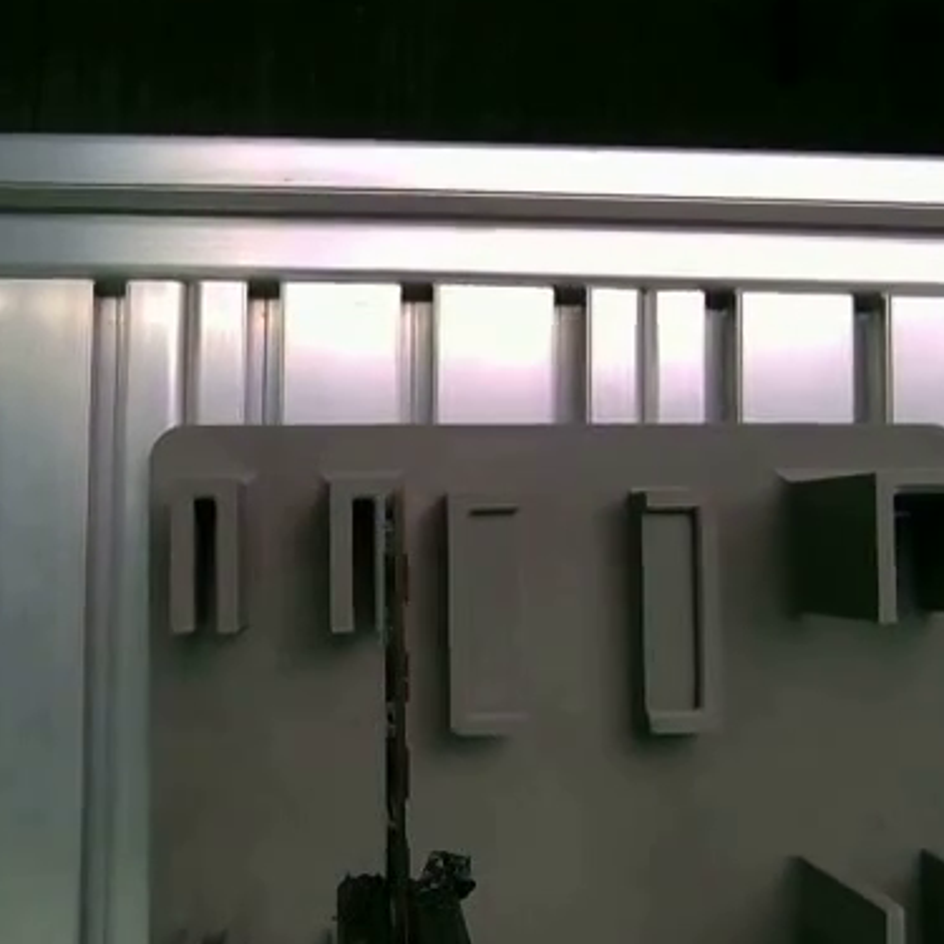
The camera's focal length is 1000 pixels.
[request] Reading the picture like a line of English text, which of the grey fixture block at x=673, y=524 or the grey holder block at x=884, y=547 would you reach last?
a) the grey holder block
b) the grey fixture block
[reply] a)
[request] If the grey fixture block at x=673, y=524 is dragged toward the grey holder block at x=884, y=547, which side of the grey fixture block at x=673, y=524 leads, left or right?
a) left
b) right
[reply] b)
